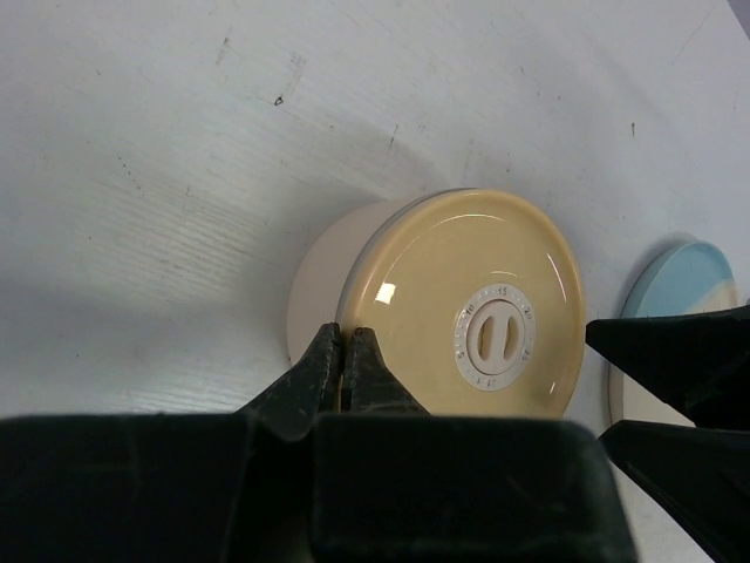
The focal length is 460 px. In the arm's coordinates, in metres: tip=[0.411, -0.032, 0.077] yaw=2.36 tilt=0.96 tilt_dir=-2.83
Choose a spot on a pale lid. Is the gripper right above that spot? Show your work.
Pale lid: at (463, 311)
Spot straight below the gripper: (273, 314)
Offset right in the image ≈ 0.045 m
Offset up in the image ≈ 0.006 m
Image right, in the arm's axes = (cos(yaw), sin(yaw)) = (cos(2.36), sin(2.36)) = (-0.710, 0.704)
Image up, in the arm's axes = (-sin(yaw), cos(yaw)) = (-0.704, -0.710)
Move = offset right × image right + offset up × image up = 0.045 × (-0.710, 0.704) + 0.006 × (-0.704, -0.710) = (-0.036, 0.027) m
Goal = tip + move = (0.411, -0.032) + (-0.036, 0.027) = (0.375, -0.005) m
Distance to move = √((-0.036)² + 0.027²) = 0.045 m
Lined up (within 0.02 m)? 0.045 ≥ 0.02, so no
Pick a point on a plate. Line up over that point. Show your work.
Plate: at (686, 276)
Spot straight below the gripper: (273, 314)
Offset right in the image ≈ 0.361 m
Offset up in the image ≈ 0.010 m
Image right, in the arm's axes = (cos(yaw), sin(yaw)) = (cos(2.36), sin(2.36)) = (-0.710, 0.704)
Image up, in the arm's axes = (-sin(yaw), cos(yaw)) = (-0.704, -0.710)
Move = offset right × image right + offset up × image up = 0.361 × (-0.710, 0.704) + 0.010 × (-0.704, -0.710) = (-0.263, 0.247) m
Goal = tip + move = (0.411, -0.032) + (-0.263, 0.247) = (0.148, 0.215) m
Distance to move = √((-0.263)² + 0.247²) = 0.361 m
Lined up before the move (within 0.02 m)? 0.361 ≥ 0.02, so no
